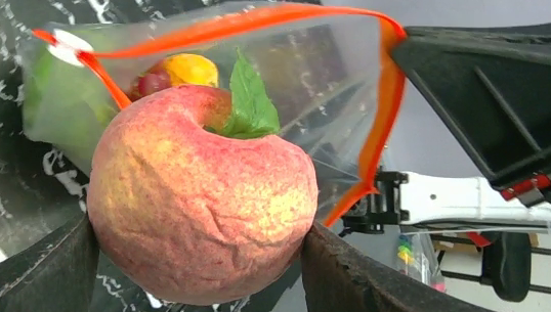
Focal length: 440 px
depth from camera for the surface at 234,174 ~0.11 metres
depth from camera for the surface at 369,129 ~0.25 metres
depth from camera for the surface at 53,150 ~0.37 metres
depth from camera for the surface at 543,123 ~0.22 metres
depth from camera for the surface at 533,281 ~2.12 metres
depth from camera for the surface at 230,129 ~0.13 metres
